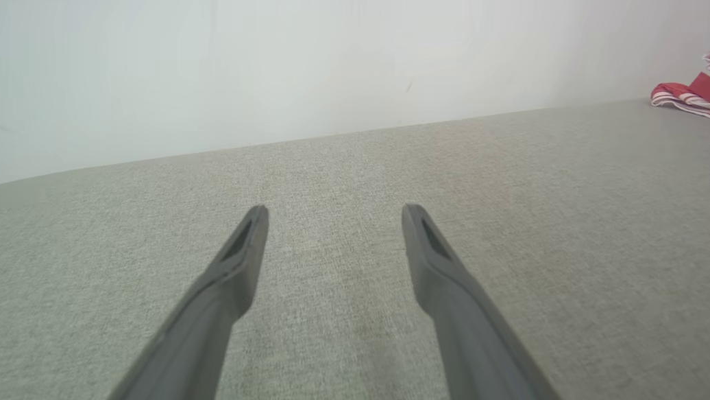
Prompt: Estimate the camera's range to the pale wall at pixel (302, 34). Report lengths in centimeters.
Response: About 46.4 centimeters

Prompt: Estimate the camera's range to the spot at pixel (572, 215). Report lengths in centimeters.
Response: About 22.6 centimeters

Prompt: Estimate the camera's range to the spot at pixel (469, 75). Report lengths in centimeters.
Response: About 56.2 centimeters

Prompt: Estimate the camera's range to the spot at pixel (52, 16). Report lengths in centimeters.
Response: About 37.4 centimeters

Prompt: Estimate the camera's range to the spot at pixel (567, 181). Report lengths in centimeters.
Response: About 26.2 centimeters

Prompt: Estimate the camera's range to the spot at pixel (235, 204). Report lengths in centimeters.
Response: About 23.8 centimeters

